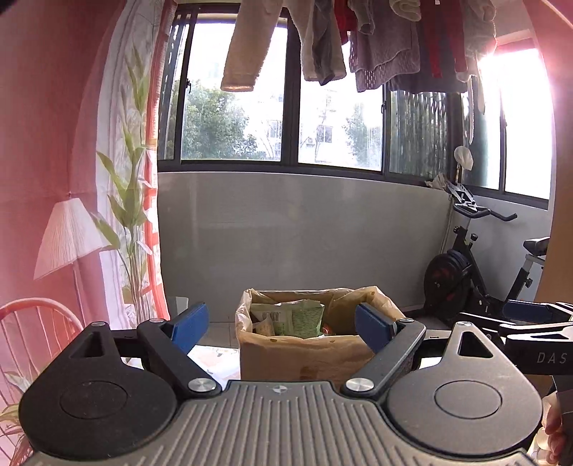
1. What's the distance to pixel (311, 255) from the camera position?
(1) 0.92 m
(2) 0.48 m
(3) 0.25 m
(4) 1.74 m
4
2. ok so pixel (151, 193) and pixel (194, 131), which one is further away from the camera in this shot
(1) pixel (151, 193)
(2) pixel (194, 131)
2
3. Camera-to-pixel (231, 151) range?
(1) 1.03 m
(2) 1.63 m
2
